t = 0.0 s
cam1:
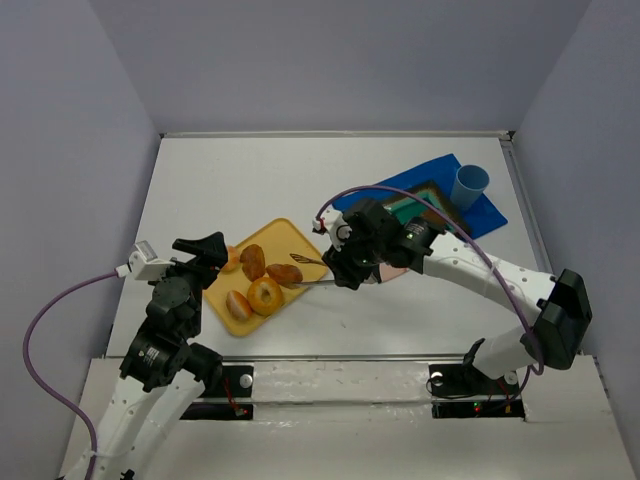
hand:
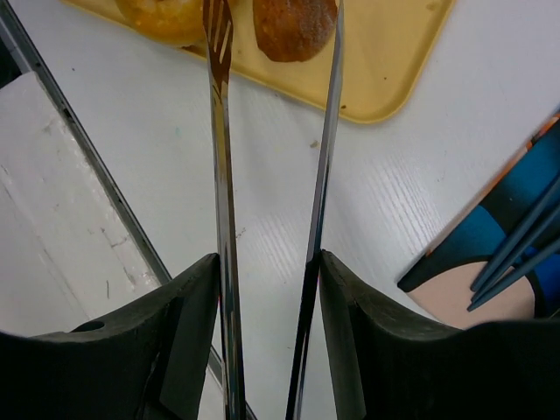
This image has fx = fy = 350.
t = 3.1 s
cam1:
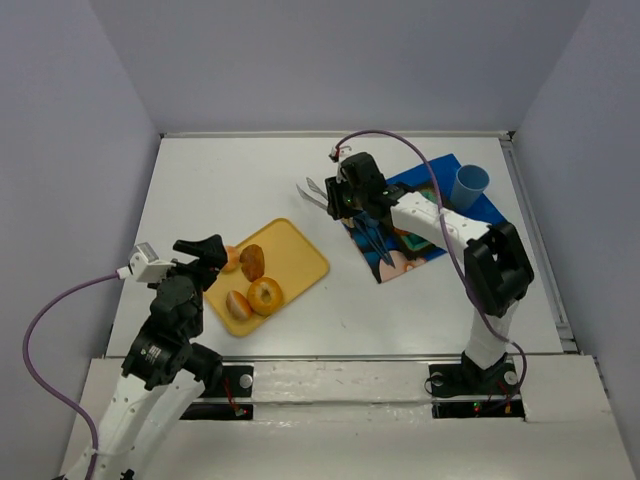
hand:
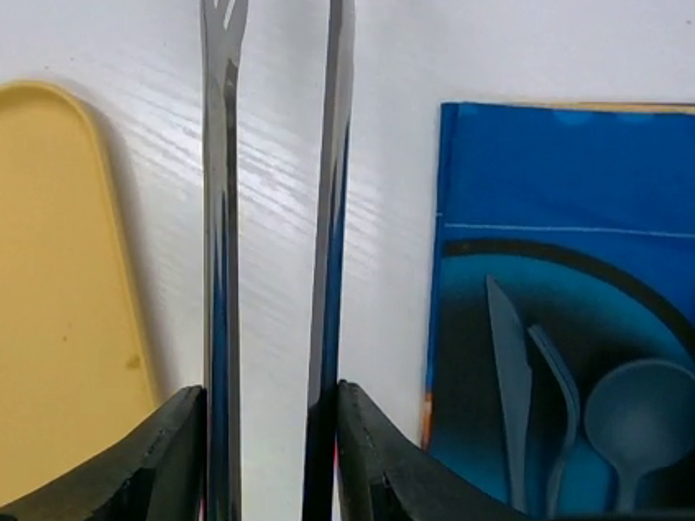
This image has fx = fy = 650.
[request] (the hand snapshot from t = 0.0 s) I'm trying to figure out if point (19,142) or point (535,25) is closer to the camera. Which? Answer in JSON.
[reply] {"result": "point (535,25)"}
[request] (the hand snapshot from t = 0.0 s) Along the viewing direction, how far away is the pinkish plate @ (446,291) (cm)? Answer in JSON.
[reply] {"result_cm": 28.7}
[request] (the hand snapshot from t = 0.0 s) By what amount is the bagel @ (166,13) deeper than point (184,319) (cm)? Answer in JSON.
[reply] {"result_cm": 14.2}
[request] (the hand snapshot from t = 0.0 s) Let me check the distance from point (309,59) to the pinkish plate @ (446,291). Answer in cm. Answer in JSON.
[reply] {"result_cm": 21.8}
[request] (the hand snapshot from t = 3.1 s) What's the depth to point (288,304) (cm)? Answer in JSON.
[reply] {"result_cm": 26.0}
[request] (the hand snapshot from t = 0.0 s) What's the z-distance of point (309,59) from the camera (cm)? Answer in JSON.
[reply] {"result_cm": 26.1}
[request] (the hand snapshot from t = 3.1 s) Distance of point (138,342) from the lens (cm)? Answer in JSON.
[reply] {"result_cm": 26.0}
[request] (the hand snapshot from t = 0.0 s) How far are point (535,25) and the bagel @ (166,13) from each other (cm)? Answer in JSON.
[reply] {"result_cm": 25.6}
